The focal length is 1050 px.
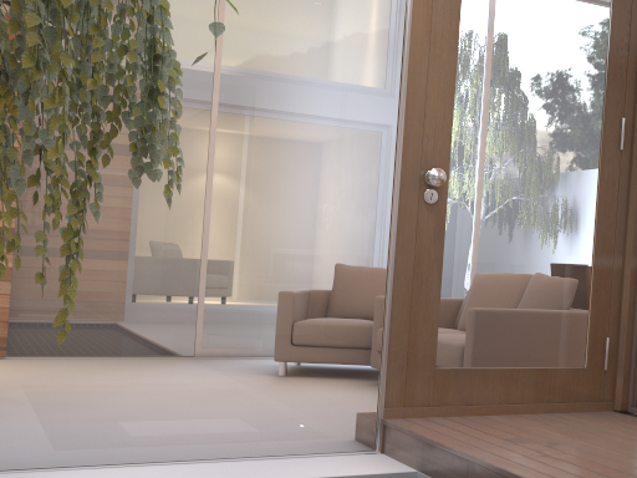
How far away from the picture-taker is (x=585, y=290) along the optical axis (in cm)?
454

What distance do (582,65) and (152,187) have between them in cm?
182

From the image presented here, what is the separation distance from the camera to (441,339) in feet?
14.3

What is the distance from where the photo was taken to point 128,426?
403 centimetres

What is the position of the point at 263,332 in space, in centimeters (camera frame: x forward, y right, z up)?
(416, -18, -35)

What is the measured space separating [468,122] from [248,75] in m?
0.87

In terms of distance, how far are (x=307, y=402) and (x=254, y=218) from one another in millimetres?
727

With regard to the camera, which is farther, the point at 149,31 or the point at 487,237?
the point at 487,237

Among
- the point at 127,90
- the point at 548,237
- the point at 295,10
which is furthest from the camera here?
the point at 548,237

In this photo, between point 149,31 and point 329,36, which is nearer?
point 149,31

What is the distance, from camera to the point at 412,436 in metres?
3.97

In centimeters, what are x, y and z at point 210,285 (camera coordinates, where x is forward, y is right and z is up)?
(411, -36, -17)

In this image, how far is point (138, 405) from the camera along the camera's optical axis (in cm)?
405

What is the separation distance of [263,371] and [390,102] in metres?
1.14

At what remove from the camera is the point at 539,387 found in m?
4.47

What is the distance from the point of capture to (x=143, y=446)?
13.3 feet

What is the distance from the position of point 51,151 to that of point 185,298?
2509mm

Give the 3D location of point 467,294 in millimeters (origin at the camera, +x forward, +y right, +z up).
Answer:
(4384, 596, -227)

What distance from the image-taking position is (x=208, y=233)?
13.5 feet

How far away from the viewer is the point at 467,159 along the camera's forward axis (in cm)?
438

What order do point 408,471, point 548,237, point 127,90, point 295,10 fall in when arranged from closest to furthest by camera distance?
point 127,90, point 408,471, point 295,10, point 548,237

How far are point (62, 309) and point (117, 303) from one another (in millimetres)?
2028
